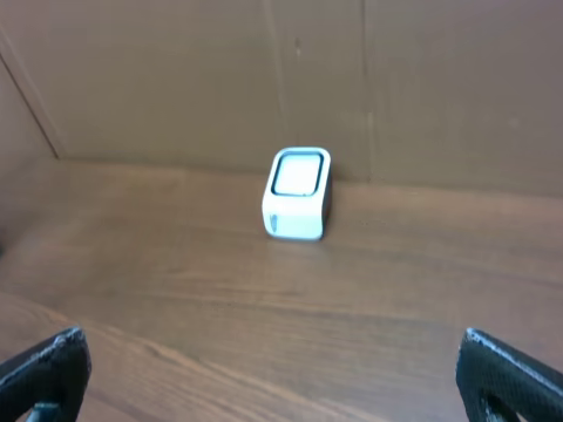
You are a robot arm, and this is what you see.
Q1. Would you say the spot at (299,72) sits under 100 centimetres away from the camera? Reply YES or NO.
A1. YES

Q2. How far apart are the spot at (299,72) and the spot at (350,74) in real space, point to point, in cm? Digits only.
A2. 8.0

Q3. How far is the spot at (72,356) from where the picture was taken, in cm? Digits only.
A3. 8.6

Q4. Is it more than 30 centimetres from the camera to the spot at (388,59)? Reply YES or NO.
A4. YES

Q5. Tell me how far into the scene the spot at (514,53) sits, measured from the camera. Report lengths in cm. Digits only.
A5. 46.2

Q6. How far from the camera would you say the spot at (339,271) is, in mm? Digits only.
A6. 506

